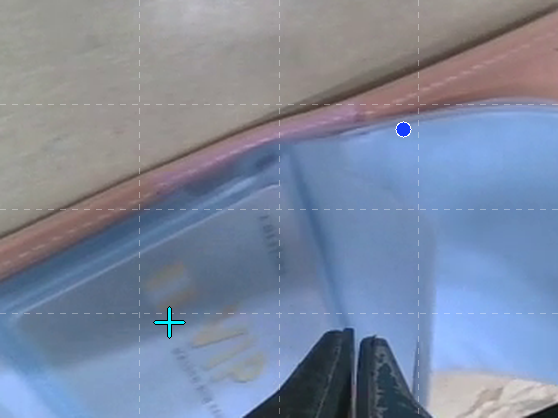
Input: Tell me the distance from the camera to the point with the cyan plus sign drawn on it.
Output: approx. 0.151 metres
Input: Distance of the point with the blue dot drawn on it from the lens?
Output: approx. 0.147 metres
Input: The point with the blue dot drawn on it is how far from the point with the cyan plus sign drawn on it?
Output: approx. 0.063 metres
